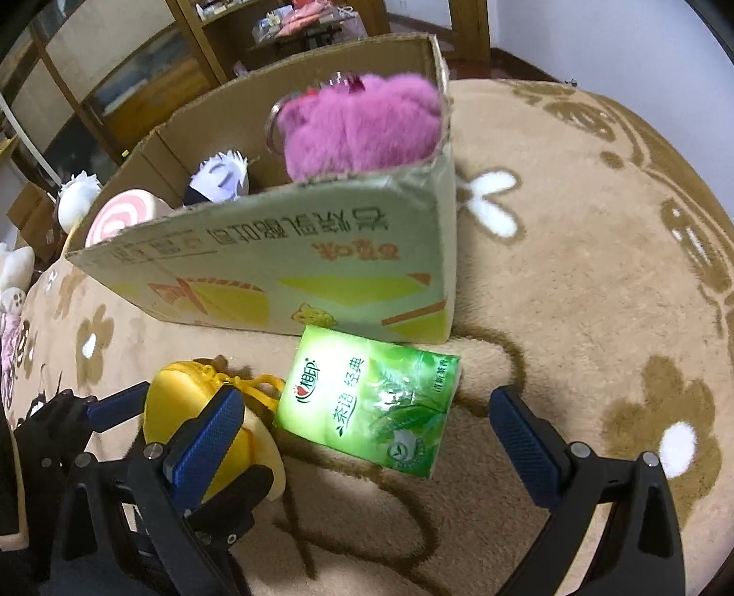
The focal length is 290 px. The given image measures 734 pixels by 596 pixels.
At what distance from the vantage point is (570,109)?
22.3 centimetres

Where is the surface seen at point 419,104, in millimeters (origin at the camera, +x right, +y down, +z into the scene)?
(14, -53, 67)

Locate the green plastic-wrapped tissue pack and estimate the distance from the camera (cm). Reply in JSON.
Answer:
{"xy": [372, 396], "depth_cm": 11.3}

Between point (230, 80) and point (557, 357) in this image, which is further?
point (230, 80)

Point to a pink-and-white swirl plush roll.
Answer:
(117, 214)

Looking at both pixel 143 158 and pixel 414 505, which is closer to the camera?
pixel 414 505

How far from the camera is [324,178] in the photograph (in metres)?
0.062

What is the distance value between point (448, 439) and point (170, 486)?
0.386 feet

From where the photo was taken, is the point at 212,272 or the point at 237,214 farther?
the point at 212,272

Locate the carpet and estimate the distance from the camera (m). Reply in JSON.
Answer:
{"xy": [581, 283], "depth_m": 0.139}

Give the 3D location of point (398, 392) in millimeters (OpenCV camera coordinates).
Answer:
(12, 37, 112)

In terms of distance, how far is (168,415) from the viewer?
0.124 metres

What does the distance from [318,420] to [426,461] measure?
48 millimetres

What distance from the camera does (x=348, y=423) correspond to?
4.41 inches

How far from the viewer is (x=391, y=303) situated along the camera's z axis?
0.365ft

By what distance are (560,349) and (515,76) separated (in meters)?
1.885

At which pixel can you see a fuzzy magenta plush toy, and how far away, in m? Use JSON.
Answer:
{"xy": [359, 126], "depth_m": 0.068}

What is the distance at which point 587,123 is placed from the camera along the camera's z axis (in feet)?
0.678

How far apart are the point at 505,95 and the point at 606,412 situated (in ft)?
1.064

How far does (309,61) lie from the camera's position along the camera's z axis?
0.139m

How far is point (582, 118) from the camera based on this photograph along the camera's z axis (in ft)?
0.695
